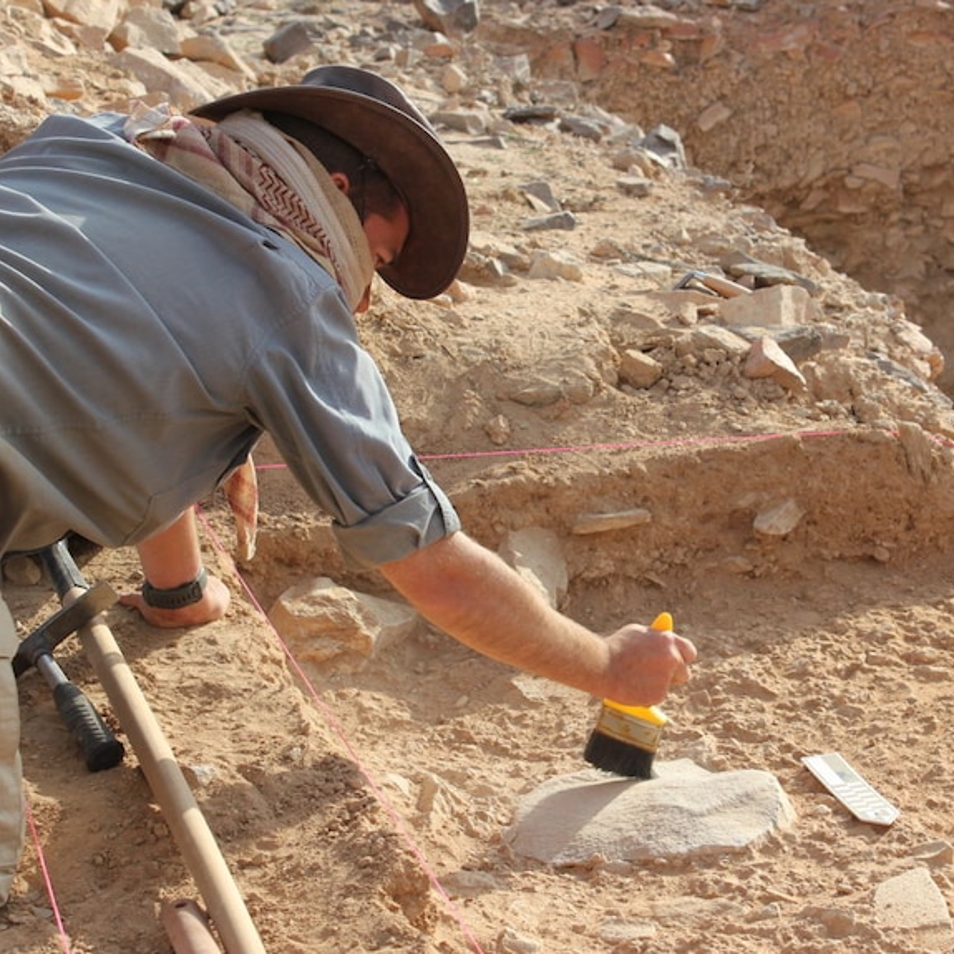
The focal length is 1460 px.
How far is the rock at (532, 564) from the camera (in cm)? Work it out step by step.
Opposite edges: (503, 538), (565, 598)
True span across the view ≈ 22.3 cm
Apparent span = √((565 − 503)² + (598 − 538)²) = 86 px
Distance = focal length × true span ÷ apparent span = 1460 × 22.3 ÷ 86 = 378.6 cm
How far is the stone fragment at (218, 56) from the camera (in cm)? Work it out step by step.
Opposite edges: (180, 49), (255, 72)
True span across the view ≈ 30.8 cm
Apparent span = √((255 − 180)² + (72 − 49)²) = 78 px
Distance = focal length × true span ÷ apparent span = 1460 × 30.8 ÷ 78 = 576.5 cm
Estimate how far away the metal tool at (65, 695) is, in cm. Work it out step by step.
Opposite edges: (86, 590), (96, 772)
True span across the view ≈ 34.6 cm
Apparent span = √((96 − 86)² + (772 − 590)²) = 182 px
Distance = focal length × true span ÷ apparent span = 1460 × 34.6 ÷ 182 = 277.6 cm
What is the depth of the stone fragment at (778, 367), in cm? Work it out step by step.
Opposite edges: (743, 361), (806, 381)
True span across the view ≈ 18.9 cm
Apparent span = √((806 − 743)² + (381 − 361)²) = 66 px
Distance = focal length × true span ÷ apparent span = 1460 × 18.9 ÷ 66 = 418.1 cm
